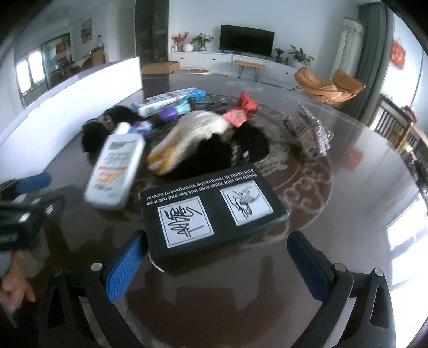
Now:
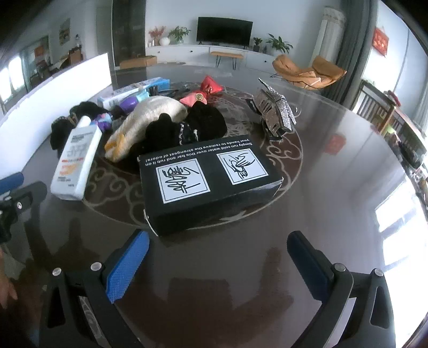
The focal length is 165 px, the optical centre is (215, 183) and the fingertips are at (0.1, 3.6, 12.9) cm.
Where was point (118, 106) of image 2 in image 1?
[156, 115]
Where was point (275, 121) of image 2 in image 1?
[311, 145]
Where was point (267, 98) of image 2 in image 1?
[304, 121]
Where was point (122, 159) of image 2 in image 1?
[168, 173]
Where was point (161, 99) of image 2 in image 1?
[208, 115]
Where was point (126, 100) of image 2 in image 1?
[165, 110]
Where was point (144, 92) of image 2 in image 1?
[184, 103]
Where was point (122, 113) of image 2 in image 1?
[162, 123]
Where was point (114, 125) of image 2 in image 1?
[153, 135]
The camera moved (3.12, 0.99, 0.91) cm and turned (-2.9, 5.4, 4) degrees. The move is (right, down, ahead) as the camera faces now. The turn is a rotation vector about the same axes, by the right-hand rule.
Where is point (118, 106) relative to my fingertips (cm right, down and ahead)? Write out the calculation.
In image 1: (156, 115)
Lens distortion: too large to triangulate
Estimated depth ~ 18.8 cm
Right of the camera ~ -14.0 cm
Down from the camera ~ -11.1 cm
Offset = (right, down, depth) - fingertips = (-14.0, -11.1, 18.8) - (0.1, 3.6, 12.9) = (-14.1, -14.7, 5.9) cm
Is that point where the fingertips would close? no
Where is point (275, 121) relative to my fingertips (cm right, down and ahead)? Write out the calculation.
In image 1: (311, 145)
Lens distortion: too large to triangulate
Estimated depth ~ 19.4 cm
Right of the camera ~ 7.7 cm
Down from the camera ~ -8.1 cm
Offset = (right, down, depth) - fingertips = (7.7, -8.1, 19.4) - (0.1, 3.6, 12.9) = (7.6, -11.7, 6.5) cm
Is that point where the fingertips would close? no
